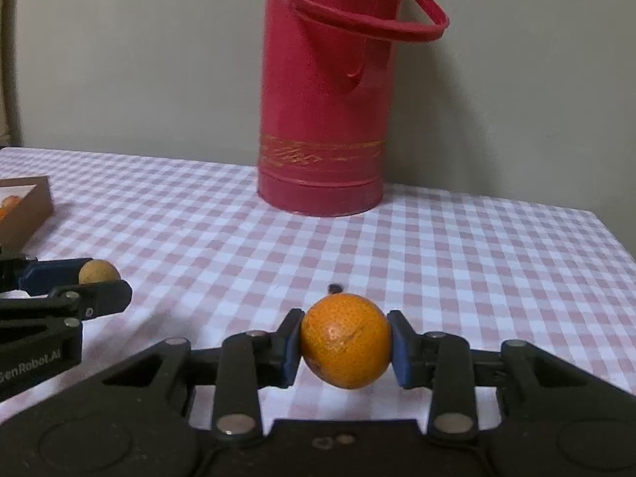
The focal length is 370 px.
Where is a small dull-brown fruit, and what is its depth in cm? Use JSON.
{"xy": [97, 271], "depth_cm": 16.8}
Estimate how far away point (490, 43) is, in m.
0.415
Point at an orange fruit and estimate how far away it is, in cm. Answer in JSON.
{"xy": [345, 333], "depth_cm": 11.6}
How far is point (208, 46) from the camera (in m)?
0.467
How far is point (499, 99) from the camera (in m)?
0.446
